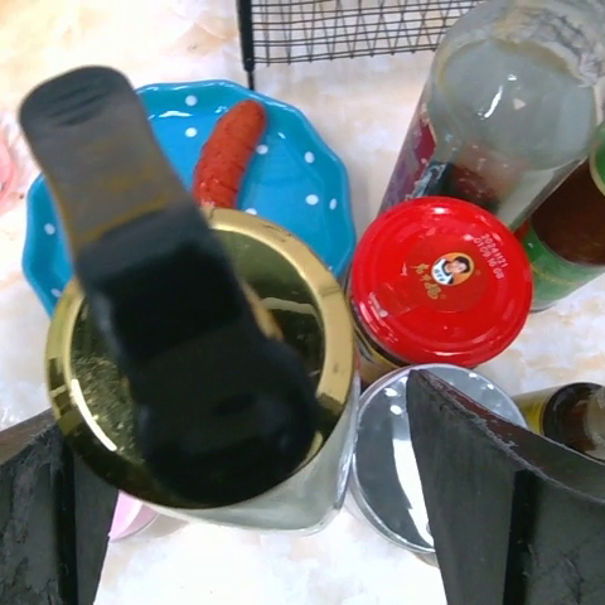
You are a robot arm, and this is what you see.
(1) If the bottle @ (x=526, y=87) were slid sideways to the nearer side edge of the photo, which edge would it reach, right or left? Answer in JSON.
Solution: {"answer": "right"}
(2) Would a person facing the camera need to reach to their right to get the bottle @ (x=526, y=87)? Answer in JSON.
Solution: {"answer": "no"}
